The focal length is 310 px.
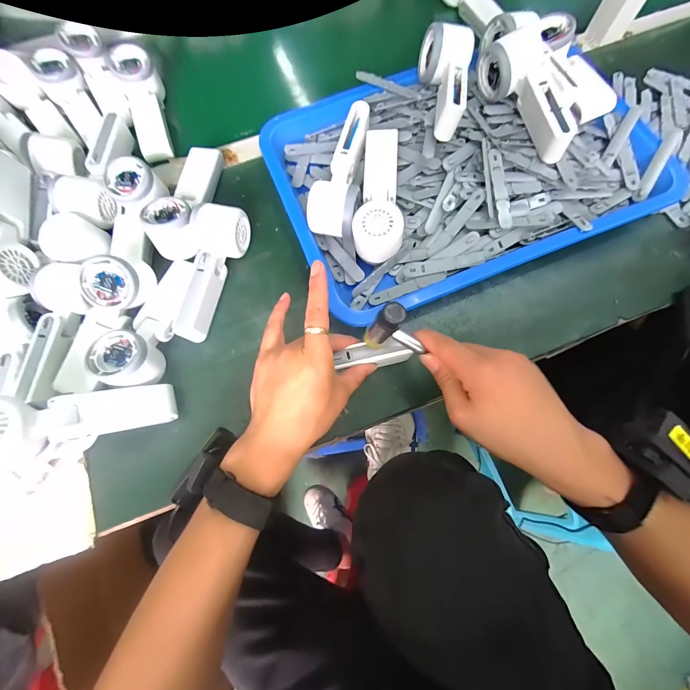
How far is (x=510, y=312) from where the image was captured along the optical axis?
1.225ft

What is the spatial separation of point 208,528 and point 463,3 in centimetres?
83.8

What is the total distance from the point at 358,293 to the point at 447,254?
11.3 centimetres

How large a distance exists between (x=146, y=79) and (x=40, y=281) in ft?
1.141

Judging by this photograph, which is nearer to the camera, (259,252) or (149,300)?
(149,300)

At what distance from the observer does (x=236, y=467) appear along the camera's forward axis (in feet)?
0.814

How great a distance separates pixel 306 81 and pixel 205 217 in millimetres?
2137

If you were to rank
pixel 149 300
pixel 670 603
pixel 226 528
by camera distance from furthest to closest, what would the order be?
1. pixel 149 300
2. pixel 670 603
3. pixel 226 528

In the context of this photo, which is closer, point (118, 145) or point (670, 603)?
point (670, 603)

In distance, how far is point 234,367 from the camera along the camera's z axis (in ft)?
1.202

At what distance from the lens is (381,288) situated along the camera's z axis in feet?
1.262

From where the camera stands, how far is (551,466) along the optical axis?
227 mm

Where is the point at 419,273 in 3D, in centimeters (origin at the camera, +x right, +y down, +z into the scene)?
(8.8, -8.5, 36.6)

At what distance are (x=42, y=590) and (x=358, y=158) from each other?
0.920 m

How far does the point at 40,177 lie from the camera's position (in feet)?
1.278

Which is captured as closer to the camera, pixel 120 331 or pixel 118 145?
pixel 120 331

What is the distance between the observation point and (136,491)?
34.5cm

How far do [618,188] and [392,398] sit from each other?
1.329 feet

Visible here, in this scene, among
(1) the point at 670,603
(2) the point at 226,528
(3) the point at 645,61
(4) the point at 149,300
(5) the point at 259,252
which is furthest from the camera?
(3) the point at 645,61

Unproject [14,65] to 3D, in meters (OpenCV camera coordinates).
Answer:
(-0.469, -0.397, 0.441)

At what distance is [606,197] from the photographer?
0.391 metres

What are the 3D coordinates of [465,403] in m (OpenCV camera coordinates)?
(0.098, 0.048, 0.253)

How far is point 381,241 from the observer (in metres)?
0.345
